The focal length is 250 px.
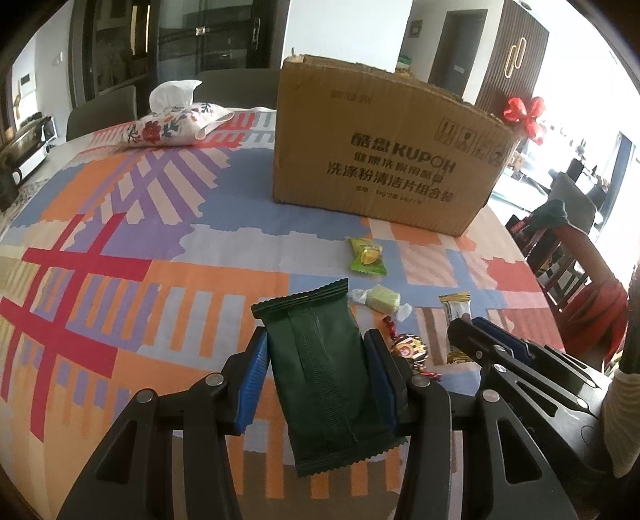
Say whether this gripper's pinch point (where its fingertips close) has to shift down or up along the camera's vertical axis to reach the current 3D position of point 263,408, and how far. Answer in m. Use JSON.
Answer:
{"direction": "down", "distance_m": 0.049}

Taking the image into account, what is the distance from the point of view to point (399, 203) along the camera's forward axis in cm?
24.0

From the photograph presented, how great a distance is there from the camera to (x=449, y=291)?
21.3 centimetres

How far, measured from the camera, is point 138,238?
0.200 m

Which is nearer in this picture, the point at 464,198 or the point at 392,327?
the point at 392,327

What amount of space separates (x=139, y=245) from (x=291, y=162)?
6.64 inches

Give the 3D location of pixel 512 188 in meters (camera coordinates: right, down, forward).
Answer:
(2.017, -0.862, 1.840)

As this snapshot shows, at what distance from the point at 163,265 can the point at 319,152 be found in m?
0.171

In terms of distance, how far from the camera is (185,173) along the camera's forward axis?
0.281 meters

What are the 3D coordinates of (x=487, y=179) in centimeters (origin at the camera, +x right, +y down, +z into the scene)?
(17.4, -9.5, 19.5)

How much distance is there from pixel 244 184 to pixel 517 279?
369 mm

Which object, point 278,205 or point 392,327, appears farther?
point 278,205

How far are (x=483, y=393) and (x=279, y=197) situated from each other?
0.792 ft

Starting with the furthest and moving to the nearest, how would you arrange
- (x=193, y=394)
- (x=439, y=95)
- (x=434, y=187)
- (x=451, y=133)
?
(x=434, y=187)
(x=451, y=133)
(x=439, y=95)
(x=193, y=394)

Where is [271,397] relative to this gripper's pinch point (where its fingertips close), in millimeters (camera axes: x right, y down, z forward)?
(-28, 43, 7)

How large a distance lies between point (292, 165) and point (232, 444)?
0.752ft

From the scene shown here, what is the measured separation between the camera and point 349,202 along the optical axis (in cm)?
24.8

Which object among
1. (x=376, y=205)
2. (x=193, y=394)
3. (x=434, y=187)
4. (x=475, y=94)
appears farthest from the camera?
(x=475, y=94)

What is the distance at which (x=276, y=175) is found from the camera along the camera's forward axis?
8.95 inches

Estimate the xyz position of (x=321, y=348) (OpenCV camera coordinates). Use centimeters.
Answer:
(0.2, 3.6, 11.2)

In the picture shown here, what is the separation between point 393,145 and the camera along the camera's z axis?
0.189 m

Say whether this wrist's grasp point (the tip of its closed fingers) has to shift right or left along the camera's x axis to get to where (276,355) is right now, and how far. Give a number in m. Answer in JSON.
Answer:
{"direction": "left", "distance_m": 0.019}

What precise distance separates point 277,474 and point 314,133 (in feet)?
0.827

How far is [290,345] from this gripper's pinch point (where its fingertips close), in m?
0.021

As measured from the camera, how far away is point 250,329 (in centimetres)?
16.4

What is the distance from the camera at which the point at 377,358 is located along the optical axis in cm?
9.5

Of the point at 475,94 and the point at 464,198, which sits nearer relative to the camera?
the point at 464,198
